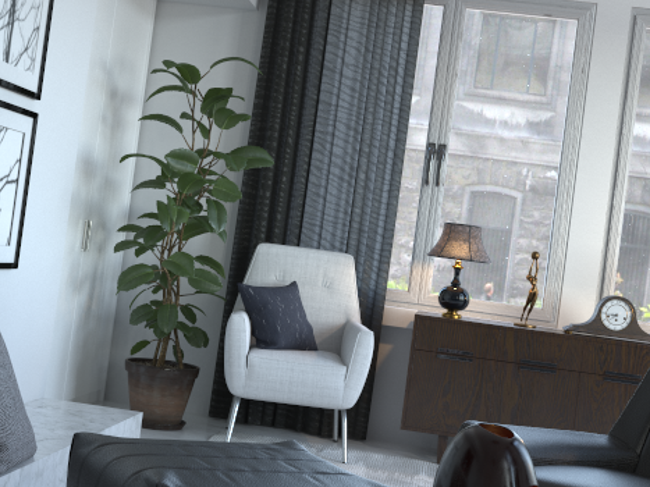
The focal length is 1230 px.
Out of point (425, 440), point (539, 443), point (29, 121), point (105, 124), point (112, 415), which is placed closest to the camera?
point (539, 443)

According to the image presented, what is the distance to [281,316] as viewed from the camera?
5.05 metres

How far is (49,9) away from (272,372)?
1.66 meters

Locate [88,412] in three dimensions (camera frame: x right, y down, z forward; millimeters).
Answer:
(-835, 596, 4369)

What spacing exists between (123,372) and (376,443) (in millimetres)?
1229

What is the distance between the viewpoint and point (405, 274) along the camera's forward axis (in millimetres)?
5646

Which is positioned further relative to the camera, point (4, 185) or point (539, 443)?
point (4, 185)

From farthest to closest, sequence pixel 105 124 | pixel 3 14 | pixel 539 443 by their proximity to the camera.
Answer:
1. pixel 105 124
2. pixel 3 14
3. pixel 539 443

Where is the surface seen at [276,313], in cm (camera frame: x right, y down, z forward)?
(-20, 29, 505)

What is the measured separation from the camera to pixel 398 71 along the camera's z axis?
555 cm

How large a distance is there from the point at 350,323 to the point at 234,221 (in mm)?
800

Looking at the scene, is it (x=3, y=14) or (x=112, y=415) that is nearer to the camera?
(x=3, y=14)

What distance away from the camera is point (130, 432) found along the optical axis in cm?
439

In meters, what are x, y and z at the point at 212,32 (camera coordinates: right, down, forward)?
(-0.53, -0.99, 5.75)

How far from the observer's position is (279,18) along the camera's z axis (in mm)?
5614

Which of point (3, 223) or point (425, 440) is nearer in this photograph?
point (3, 223)

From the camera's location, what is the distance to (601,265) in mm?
5533

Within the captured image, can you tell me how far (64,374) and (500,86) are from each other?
231cm

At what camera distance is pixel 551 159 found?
5.58 m

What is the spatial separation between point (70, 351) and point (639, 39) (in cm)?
285

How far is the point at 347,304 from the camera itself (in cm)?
539

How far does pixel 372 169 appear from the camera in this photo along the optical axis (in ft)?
18.2

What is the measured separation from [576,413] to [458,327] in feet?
1.94
